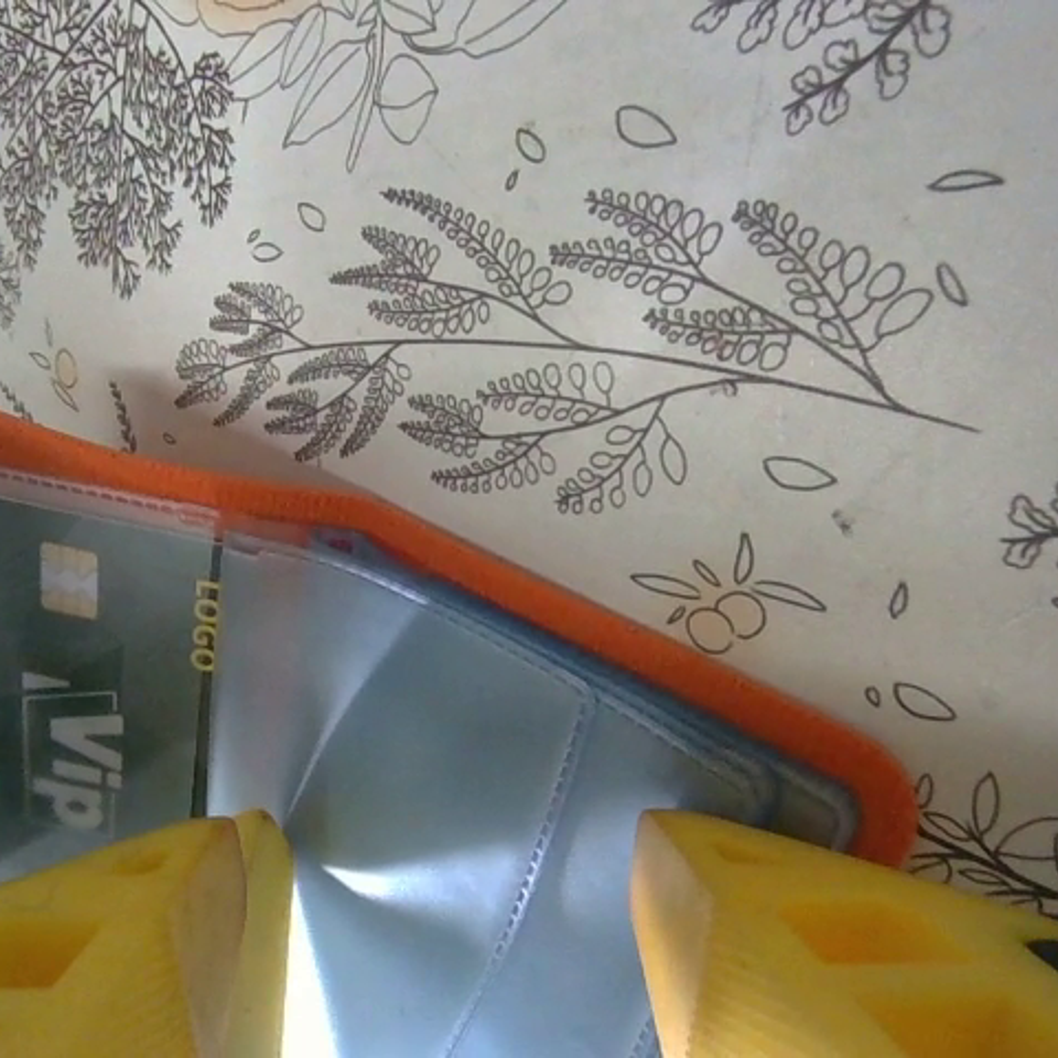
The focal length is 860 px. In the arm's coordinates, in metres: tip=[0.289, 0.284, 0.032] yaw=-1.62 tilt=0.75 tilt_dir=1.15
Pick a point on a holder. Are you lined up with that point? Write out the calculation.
Holder: pixel (602, 620)
Where the gripper would land if lowered vertically: (500, 817)
Gap right in the image ~ 0.008 m
Gap up in the image ~ 0.024 m
Image right, in the arm's axes = (cos(yaw), sin(yaw)) = (cos(-1.62), sin(-1.62)) = (-0.049, -0.999)
Image up, in the arm's axes = (-sin(yaw), cos(yaw)) = (0.999, -0.049)
Move = gap right * image right + gap up * image up = 0.008 * (-0.049, -0.999) + 0.024 * (0.999, -0.049) = (0.024, -0.009) m
Goal = tip + move = (0.289, 0.284) + (0.024, -0.009) = (0.313, 0.275) m
Distance to move = sqrt(0.024**2 + (-0.009)**2) = 0.026 m
Lined up (within 0.02 m)? 0.026 >= 0.02, so no
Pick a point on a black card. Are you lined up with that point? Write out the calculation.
Black card: pixel (9, 640)
Where the gripper would land if lowered vertically: (500, 817)
Gap right in the image ~ -0.068 m
Gap up in the image ~ 0.016 m
Image right, in the arm's axes = (cos(yaw), sin(yaw)) = (cos(-1.62), sin(-1.62)) = (-0.049, -0.999)
Image up, in the arm's axes = (-sin(yaw), cos(yaw)) = (0.999, -0.049)
Move = gap right * image right + gap up * image up = -0.068 * (-0.049, -0.999) + 0.016 * (0.999, -0.049) = (0.019, 0.067) m
Goal = tip + move = (0.289, 0.284) + (0.019, 0.067) = (0.308, 0.351) m
Distance to move = sqrt(0.019**2 + 0.067**2) = 0.070 m
Lined up (within 0.02 m)? 0.070 >= 0.02, so no
